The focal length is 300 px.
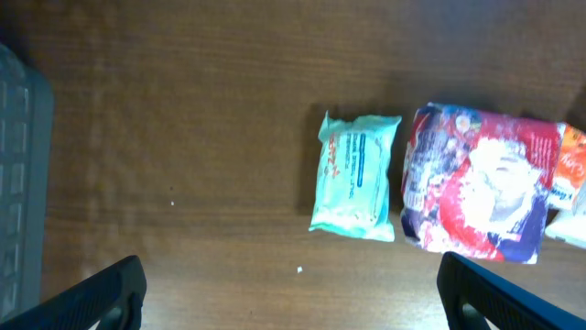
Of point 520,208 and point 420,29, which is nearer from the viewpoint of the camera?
point 520,208

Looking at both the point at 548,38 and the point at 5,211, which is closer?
the point at 5,211

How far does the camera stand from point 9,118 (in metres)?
0.255

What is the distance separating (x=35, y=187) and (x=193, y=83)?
0.192 meters

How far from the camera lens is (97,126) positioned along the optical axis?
12.35 inches

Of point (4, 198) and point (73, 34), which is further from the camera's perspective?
point (73, 34)

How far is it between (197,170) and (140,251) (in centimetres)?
10.6

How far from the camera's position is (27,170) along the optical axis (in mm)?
289

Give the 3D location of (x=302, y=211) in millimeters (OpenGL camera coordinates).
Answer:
(9, -49, -319)

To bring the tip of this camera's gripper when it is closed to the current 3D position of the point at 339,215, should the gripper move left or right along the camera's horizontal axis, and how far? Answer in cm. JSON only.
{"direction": "right", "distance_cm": 4.4}

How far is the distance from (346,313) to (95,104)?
35.1cm

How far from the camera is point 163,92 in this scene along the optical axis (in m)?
0.314

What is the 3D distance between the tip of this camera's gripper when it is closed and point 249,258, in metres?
0.238

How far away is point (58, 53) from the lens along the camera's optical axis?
0.312 metres

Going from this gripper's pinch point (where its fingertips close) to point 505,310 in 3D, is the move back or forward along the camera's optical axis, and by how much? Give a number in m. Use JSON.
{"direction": "back", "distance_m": 0.029}

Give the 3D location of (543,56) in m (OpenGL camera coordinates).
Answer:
(0.270, 0.119, -0.319)

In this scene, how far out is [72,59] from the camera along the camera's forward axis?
312 millimetres

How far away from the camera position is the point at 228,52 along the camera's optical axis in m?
0.315

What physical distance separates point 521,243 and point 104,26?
0.466 meters

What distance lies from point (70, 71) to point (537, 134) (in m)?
0.464

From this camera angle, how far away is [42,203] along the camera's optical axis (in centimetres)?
31.0

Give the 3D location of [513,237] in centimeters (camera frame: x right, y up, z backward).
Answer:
(19.9, -6.5, -26.7)

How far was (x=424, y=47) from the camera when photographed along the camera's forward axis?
1.041ft

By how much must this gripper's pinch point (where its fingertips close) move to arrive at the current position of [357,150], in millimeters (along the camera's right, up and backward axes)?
(60, 48, -184)

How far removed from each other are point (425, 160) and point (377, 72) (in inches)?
4.43
